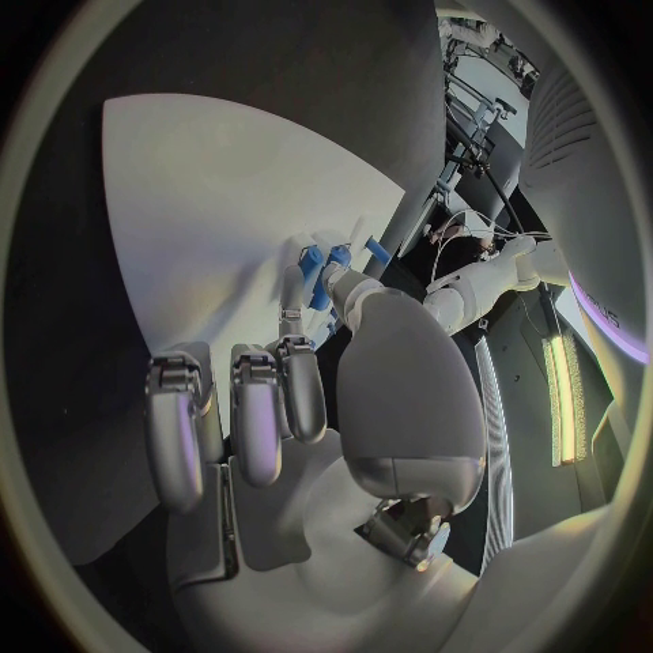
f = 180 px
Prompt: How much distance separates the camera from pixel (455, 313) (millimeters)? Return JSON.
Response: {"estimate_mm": 319}

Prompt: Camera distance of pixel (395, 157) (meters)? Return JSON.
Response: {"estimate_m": 0.181}

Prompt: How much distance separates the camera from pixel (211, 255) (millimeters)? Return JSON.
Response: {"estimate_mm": 85}

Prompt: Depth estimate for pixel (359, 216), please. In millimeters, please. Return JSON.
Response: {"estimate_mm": 200}

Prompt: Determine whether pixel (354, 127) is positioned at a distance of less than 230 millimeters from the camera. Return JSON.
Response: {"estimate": true}

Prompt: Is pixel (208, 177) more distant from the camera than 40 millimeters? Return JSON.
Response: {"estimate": true}

